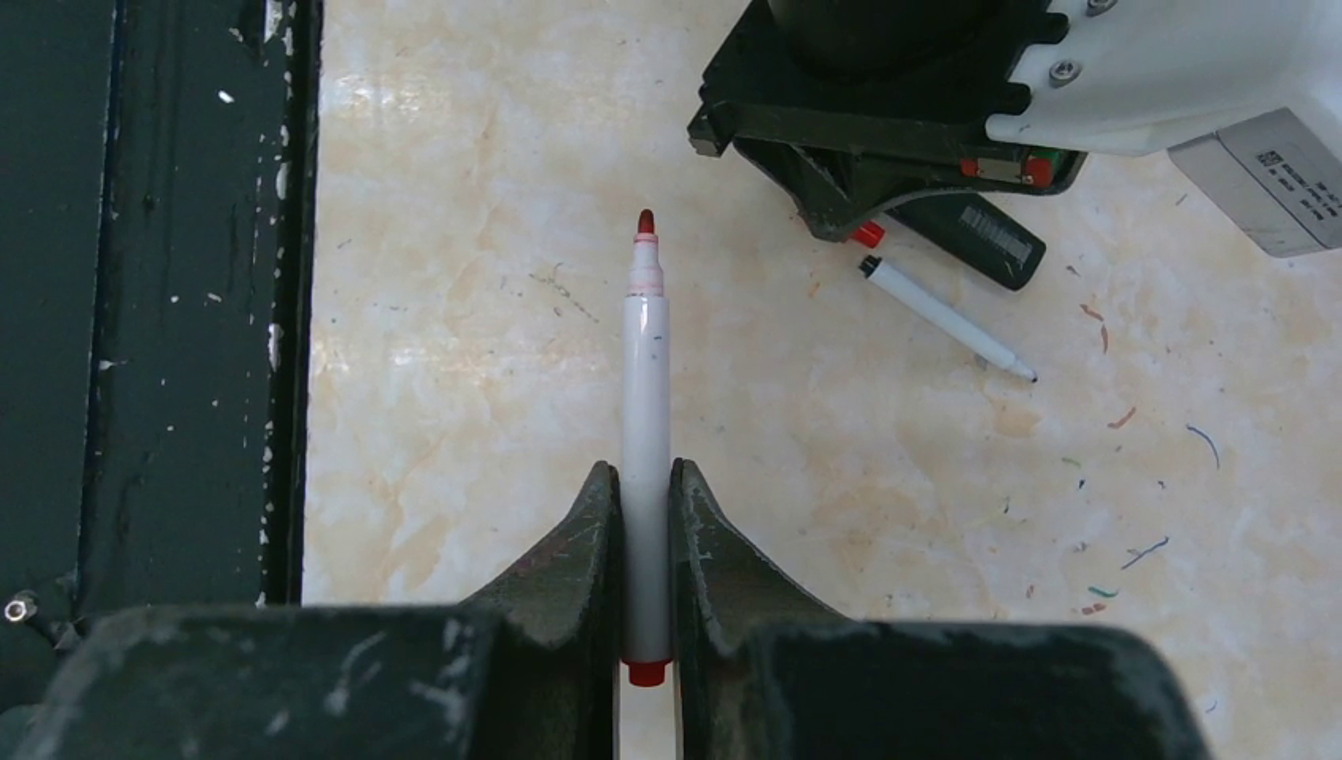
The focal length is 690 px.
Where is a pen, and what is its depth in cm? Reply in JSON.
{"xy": [887, 277], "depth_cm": 26.9}
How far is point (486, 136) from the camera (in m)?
0.27
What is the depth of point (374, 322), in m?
0.26
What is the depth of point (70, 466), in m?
0.24
